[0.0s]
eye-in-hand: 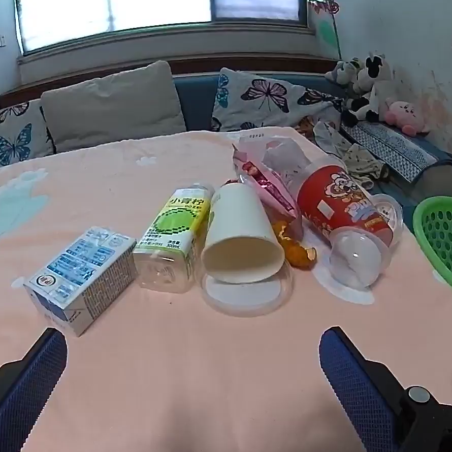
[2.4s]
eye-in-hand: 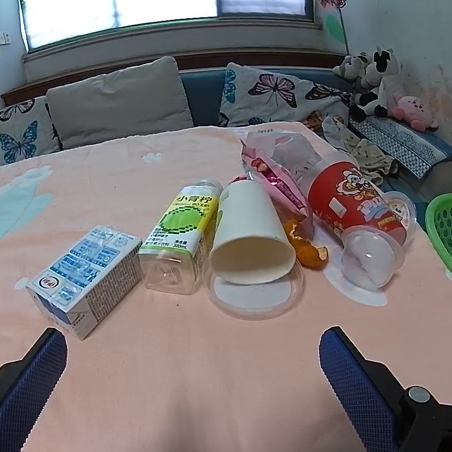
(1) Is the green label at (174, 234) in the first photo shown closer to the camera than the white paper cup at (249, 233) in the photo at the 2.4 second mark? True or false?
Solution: false
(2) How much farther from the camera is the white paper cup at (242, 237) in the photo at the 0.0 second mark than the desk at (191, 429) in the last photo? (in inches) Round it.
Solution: 3 in
